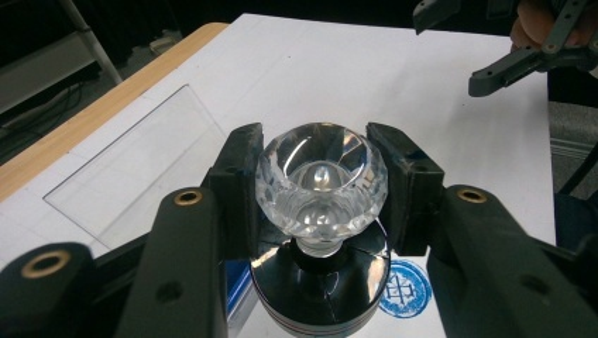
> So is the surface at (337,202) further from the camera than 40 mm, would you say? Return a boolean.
true
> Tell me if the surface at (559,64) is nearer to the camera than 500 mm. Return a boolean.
true
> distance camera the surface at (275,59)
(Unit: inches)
Approximately 18.2 in.
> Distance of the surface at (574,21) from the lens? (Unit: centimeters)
About 19.4 cm from the camera.
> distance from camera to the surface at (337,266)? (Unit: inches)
4.0 in from the camera.
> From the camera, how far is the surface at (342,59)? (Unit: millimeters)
Somewhere near 441 mm.
